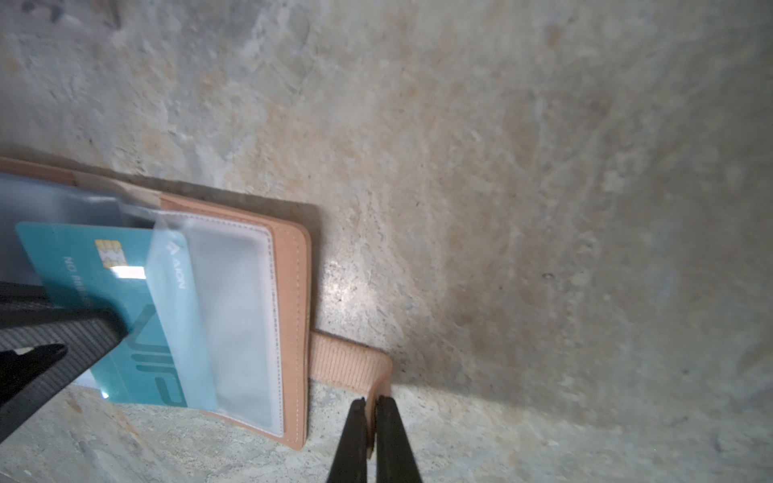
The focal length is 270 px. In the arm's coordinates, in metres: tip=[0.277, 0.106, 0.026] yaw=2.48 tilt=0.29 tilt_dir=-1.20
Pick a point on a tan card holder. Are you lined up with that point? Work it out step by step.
Tan card holder: pixel (350, 366)
Spot straight below the gripper: (379, 385)
Offset right in the image ≈ -0.012 m
Offset up in the image ≈ 0.007 m
Image right, in the arm's axes = (cos(yaw), sin(yaw)) = (cos(2.48), sin(2.48)) = (-0.789, 0.614)
Image up, in the arm's axes = (-sin(yaw), cos(yaw)) = (-0.614, -0.789)
Move = offset right × image right + offset up × image up = -0.012 × (-0.789, 0.614) + 0.007 × (-0.614, -0.789) = (0.005, -0.013) m
Goal = tip + move = (0.277, 0.106) + (0.005, -0.013) = (0.282, 0.093) m
Length of the move = √(0.005² + (-0.013)²) = 0.014 m
Lined up (within 0.02 m)? 0.014 < 0.02, so yes
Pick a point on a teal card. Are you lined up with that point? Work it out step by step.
Teal card: pixel (87, 260)
Spot straight below the gripper: (379, 385)
Offset right in the image ≈ -0.116 m
Offset up in the image ≈ 0.045 m
Image right, in the arm's axes = (cos(yaw), sin(yaw)) = (cos(2.48), sin(2.48)) = (-0.789, 0.614)
Image up, in the arm's axes = (-sin(yaw), cos(yaw)) = (-0.614, -0.789)
Move = offset right × image right + offset up × image up = -0.116 × (-0.789, 0.614) + 0.045 × (-0.614, -0.789) = (0.064, -0.107) m
Goal = tip + move = (0.277, 0.106) + (0.064, -0.107) = (0.341, -0.001) m
Length of the move = √(0.064² + (-0.107)²) = 0.125 m
Lined up (within 0.02 m)? 0.125 ≥ 0.02, so no
